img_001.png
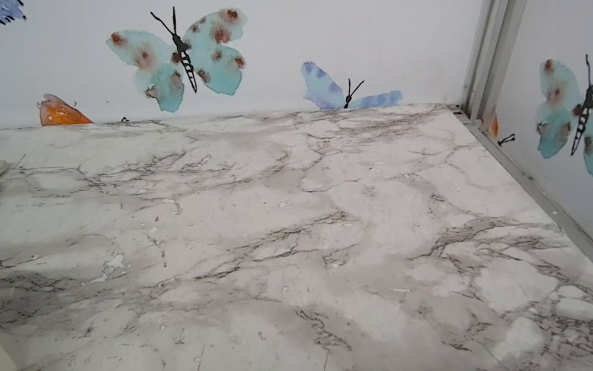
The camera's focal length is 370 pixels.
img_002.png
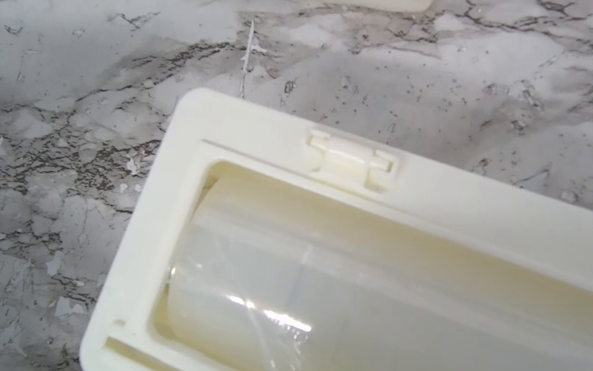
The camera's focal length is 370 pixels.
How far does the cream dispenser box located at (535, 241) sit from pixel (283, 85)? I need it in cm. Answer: 14.6 cm.
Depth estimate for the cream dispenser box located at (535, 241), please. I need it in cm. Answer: 9.9 cm.
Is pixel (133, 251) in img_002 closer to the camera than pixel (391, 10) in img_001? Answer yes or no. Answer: Yes.
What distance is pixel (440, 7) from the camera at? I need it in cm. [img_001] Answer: 45.3 cm.
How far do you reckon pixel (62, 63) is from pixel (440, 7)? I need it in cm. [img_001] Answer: 44.2 cm.
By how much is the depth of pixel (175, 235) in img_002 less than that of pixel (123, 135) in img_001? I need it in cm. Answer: 30.7 cm.
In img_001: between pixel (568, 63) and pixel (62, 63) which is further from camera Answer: Pixel (62, 63).
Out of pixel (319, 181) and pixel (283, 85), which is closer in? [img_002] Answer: Pixel (319, 181).
